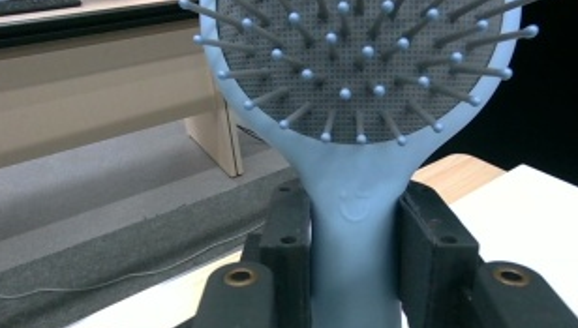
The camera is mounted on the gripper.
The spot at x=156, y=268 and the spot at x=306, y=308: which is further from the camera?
the spot at x=156, y=268

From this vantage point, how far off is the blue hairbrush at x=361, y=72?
8 centimetres

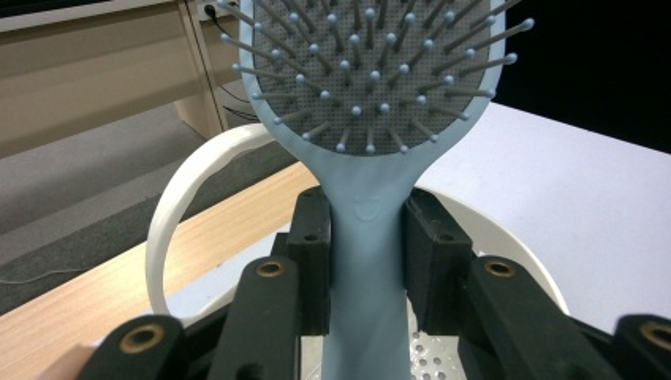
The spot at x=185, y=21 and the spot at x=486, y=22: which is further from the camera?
the spot at x=185, y=21

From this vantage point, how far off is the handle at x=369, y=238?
9 centimetres

